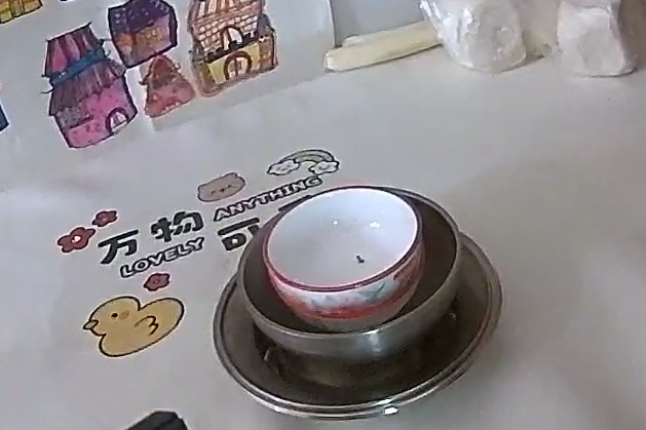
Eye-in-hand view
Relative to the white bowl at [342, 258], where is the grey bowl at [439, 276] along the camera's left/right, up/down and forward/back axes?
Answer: Right 5.4 cm, down 0.9 cm, back 1.5 cm
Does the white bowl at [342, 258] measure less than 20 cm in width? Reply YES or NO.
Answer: YES
